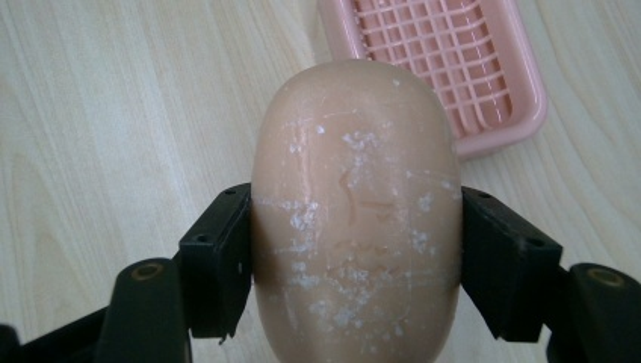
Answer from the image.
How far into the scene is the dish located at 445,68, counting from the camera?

0.168 metres

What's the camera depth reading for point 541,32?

0.191 metres

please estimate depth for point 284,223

0.072 metres

